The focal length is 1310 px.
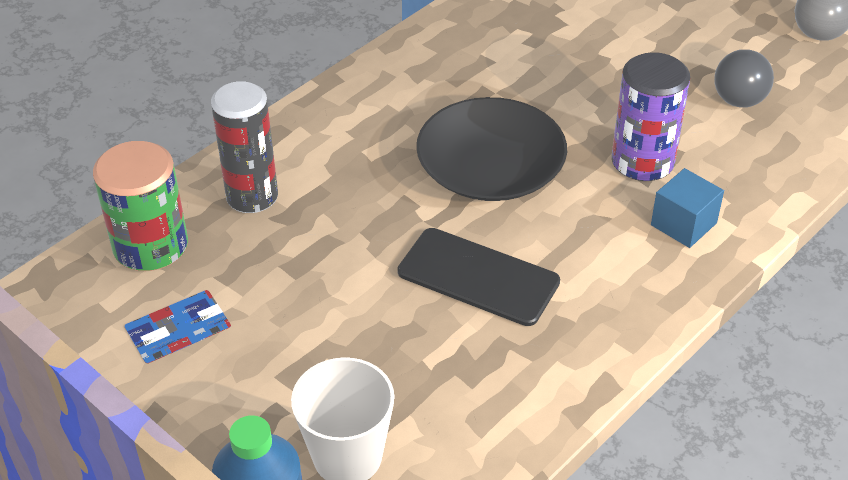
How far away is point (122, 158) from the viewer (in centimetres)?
122.4

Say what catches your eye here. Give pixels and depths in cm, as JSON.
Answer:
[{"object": "cup", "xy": [344, 412], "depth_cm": 112.7}]

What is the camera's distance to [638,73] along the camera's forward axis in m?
1.287

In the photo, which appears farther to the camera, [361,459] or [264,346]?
[264,346]

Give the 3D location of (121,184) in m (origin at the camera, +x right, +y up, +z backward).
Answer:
(-0.276, 0.051, -1.199)

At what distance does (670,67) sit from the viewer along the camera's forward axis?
1.293m

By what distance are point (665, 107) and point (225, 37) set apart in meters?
1.926

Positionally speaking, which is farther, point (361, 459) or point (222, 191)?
point (222, 191)

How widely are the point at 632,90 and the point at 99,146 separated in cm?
175.1

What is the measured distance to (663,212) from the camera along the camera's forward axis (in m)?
1.289

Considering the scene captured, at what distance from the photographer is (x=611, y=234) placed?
1.305 metres

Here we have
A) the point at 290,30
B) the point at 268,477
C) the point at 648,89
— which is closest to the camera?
the point at 268,477

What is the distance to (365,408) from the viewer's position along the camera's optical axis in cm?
111.8

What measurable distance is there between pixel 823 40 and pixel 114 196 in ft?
2.697

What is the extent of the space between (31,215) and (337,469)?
5.706 ft

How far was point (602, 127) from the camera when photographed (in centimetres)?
141.6

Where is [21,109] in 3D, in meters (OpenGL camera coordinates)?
(-0.880, 0.285, -2.872)

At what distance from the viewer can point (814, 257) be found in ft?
8.376
